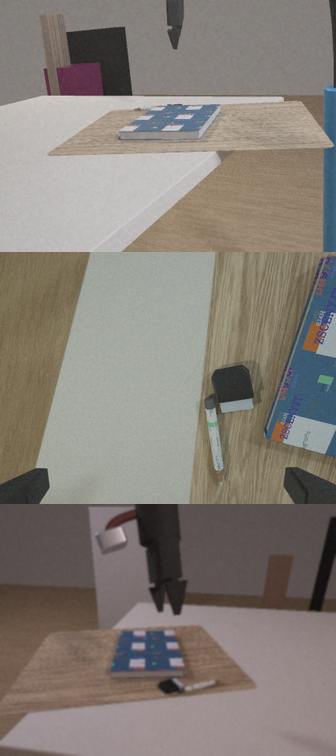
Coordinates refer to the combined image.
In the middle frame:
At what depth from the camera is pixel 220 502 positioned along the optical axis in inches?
12.34

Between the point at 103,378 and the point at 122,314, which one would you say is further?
the point at 103,378

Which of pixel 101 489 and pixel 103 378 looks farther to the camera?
pixel 101 489

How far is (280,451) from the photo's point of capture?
278 millimetres

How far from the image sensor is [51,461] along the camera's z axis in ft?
1.171

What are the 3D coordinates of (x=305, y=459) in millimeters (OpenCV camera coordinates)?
(136, 80, 274)

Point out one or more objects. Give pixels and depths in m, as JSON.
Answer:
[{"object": "pencil", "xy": [214, 436], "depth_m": 0.280}, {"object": "plug", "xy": [233, 388], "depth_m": 0.259}]

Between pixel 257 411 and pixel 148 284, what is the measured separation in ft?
0.526

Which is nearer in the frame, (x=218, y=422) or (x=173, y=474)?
(x=218, y=422)

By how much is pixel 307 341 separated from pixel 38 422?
4.537 feet

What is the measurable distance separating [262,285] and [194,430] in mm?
156

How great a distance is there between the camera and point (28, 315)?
1.190 meters

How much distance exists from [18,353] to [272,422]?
128.5 centimetres

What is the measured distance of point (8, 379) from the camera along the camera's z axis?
1325 millimetres

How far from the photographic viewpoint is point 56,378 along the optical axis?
49.49 inches

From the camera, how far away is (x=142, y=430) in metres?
0.310

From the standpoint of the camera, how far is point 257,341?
25.1cm

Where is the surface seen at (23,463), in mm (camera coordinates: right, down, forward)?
(-768, 453, 1474)
